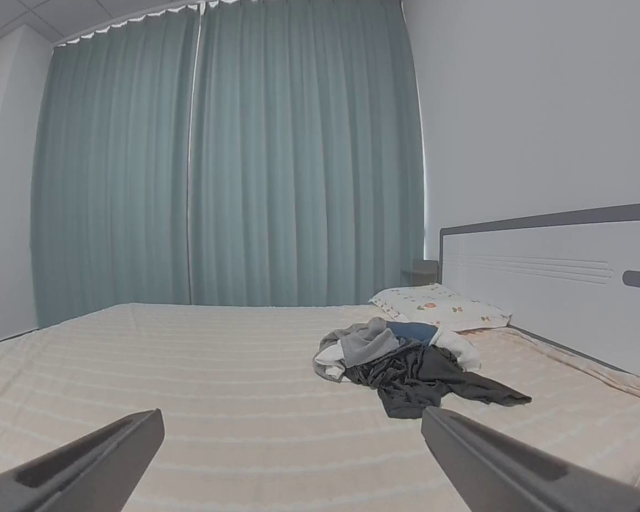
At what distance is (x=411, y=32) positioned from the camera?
75.29 inches

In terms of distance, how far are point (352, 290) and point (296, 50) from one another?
186.4cm

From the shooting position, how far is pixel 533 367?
2.287 feet

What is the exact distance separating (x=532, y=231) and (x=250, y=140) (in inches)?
70.02

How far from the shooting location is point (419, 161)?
201.6 centimetres

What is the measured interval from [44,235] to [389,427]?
291.0cm

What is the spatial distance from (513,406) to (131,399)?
845 millimetres

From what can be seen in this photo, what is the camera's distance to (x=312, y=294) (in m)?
1.991

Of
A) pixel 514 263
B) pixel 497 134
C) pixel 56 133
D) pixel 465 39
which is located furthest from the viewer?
pixel 56 133

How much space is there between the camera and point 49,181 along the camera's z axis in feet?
5.948

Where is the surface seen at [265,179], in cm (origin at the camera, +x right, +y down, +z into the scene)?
(-37.2, -53.8, 194.7)

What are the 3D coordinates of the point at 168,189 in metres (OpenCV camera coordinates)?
(-1.103, -0.508, 1.900)

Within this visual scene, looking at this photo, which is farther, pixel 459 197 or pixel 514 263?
pixel 459 197

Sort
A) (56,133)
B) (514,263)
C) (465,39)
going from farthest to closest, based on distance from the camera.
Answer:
1. (56,133)
2. (465,39)
3. (514,263)

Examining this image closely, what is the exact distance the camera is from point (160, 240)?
1906 mm

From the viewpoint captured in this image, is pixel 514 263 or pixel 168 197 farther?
pixel 168 197

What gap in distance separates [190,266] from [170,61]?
5.525 ft

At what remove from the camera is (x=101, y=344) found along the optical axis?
0.806 meters

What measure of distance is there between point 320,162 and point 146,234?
1.385m

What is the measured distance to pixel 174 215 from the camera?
6.261 feet

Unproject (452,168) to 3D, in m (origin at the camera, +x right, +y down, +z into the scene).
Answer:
(0.781, -0.515, 1.586)

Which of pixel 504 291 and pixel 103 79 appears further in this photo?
pixel 103 79

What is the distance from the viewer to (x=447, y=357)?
69.0cm
